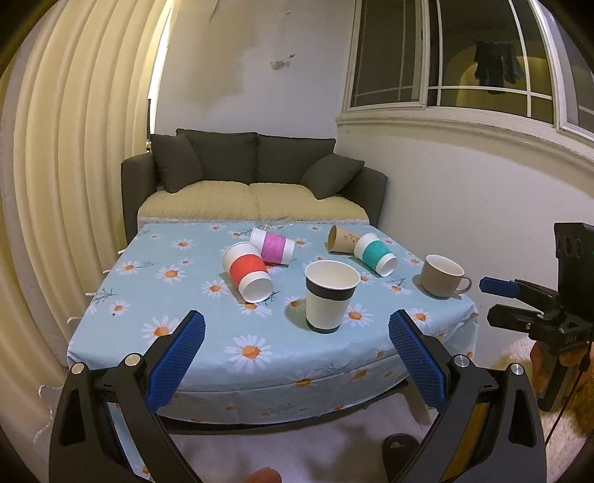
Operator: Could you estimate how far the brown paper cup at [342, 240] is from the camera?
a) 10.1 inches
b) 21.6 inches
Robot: b
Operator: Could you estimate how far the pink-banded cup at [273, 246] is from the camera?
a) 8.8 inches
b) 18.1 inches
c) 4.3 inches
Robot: b
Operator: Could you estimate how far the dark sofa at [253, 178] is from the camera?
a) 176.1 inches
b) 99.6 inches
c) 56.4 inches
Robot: c
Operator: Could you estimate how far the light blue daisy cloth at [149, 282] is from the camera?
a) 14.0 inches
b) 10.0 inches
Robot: a
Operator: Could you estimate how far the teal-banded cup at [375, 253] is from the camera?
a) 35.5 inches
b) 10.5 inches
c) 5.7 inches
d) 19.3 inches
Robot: d
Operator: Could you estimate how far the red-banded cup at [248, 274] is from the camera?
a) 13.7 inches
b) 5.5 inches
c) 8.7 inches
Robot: a
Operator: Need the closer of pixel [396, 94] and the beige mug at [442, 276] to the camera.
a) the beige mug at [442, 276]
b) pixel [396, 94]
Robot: a
